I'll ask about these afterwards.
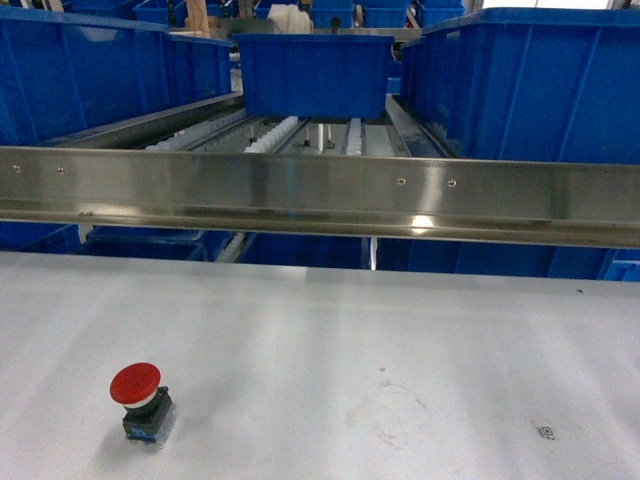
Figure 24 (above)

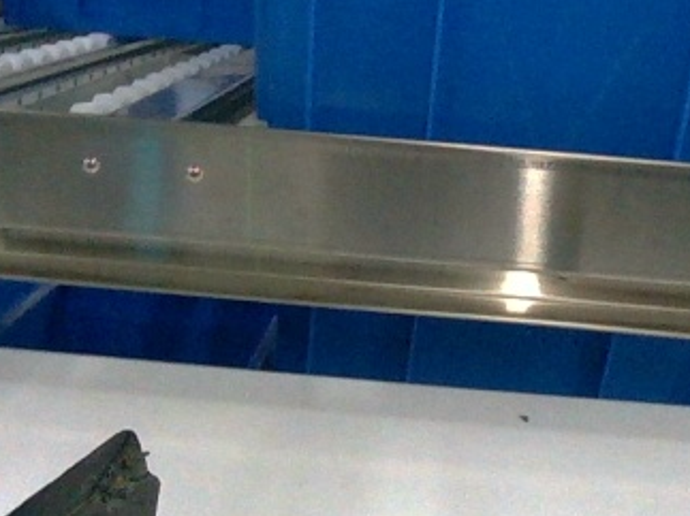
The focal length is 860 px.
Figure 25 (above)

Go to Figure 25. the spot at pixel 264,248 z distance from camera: 477 mm
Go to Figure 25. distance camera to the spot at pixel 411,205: 453 mm
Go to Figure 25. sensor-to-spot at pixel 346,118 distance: 471 mm
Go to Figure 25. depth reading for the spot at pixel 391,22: 444 mm
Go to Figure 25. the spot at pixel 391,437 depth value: 508 mm
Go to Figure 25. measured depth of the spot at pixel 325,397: 540 mm
